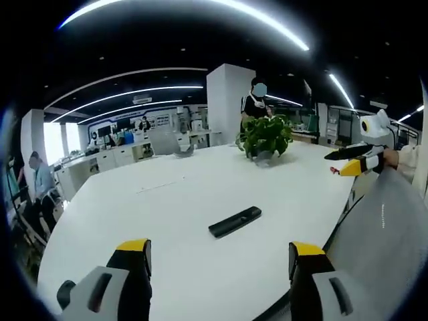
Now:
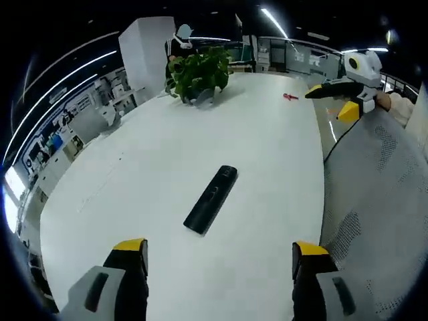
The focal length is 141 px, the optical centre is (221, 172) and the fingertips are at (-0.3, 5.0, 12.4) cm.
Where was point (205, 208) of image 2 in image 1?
[228, 224]
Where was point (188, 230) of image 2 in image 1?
[208, 232]
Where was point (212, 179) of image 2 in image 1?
[242, 211]
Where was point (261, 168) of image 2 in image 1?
[281, 216]
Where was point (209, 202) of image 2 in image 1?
[233, 222]
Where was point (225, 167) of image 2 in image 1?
[254, 207]
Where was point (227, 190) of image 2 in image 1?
[248, 220]
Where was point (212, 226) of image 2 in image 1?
[228, 236]
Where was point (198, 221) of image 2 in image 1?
[220, 229]
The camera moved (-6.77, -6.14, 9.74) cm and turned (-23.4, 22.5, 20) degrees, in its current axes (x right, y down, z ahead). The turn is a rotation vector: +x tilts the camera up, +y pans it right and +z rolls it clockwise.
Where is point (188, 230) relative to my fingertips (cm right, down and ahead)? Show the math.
Same point in image 1: (208, 232)
Lens distortion: small
Corrected for the turn = (208, 232) rotated by (23.4, -22.5, -20) degrees = (164, 185)
Disparity in y = 185 − 230 = -45 px
Pixels from centre = 185 − 172 = 13 px
Depth = (focal length × move down − pixels from centre × move ahead) ÷ disparity = (141 × (-6.14) − 13 × 9.74) ÷ (-45) = (-865.74 − 126.62) ÷ (-45) = -992.36 ÷ (-45) = 22.1 cm
Right of the camera ≈ -5.7 cm
Down from the camera ≈ 9.8 cm
From the fingertips = (right, down, depth) − fingertips = (-5.7, 9.8, 22.1) − (-0.3, 5.0, 12.4) = (-5.4, 4.8, 9.7) cm
Between the fingers? no
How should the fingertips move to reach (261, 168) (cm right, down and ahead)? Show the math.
Same point in image 1: (281, 216)
Lens distortion: too large to triangulate
Depth by eye ≈ 30.0 cm
Right of the camera ≈ 8.8 cm
Down from the camera ≈ -0.8 cm
From the fingertips = (right, down, depth) − fingertips = (8.8, -0.8, 30.0) − (-0.3, 5.0, 12.4) = (9.1, -5.8, 17.6) cm
Between the fingers? no
